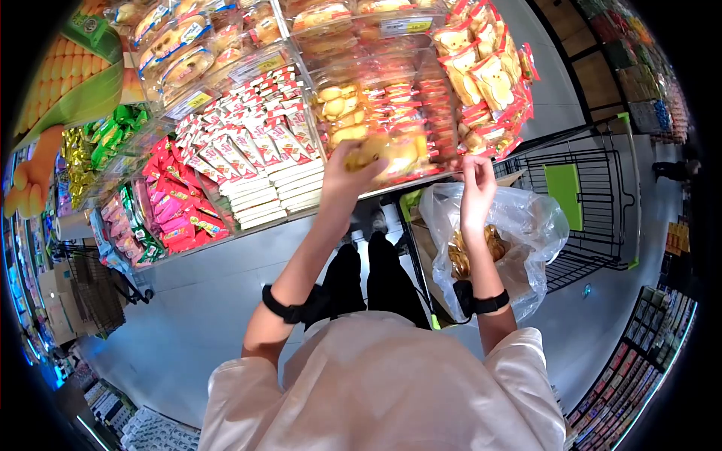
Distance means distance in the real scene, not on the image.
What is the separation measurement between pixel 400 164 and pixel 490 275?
0.689 ft

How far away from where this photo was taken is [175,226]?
1.392 feet

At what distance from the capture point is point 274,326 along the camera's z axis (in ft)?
0.935

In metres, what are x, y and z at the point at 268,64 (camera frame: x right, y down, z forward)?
(-0.121, -0.226, 0.247)

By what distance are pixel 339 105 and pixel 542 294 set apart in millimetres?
680

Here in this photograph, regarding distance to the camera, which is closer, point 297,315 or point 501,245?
point 297,315

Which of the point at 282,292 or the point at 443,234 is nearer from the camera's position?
the point at 282,292

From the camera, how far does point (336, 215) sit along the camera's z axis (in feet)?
0.919

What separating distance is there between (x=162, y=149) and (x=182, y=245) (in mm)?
248

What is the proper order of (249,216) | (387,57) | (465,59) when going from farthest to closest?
(249,216)
(387,57)
(465,59)

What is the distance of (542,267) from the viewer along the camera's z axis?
475 millimetres

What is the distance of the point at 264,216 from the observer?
45.0cm

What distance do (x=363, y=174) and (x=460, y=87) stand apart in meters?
0.183

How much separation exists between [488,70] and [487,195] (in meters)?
0.176

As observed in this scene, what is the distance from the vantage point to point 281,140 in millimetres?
322

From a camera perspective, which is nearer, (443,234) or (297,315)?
(297,315)

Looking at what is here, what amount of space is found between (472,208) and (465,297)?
0.162m

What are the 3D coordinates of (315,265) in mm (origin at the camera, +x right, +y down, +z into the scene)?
(-51, 50, 294)

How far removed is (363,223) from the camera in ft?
4.365

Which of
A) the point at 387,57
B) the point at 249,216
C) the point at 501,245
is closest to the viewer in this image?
the point at 387,57

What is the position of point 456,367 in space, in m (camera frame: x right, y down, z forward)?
(0.113, 0.157, 0.205)

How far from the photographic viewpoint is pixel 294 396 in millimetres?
177

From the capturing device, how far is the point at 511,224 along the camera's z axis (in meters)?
0.489
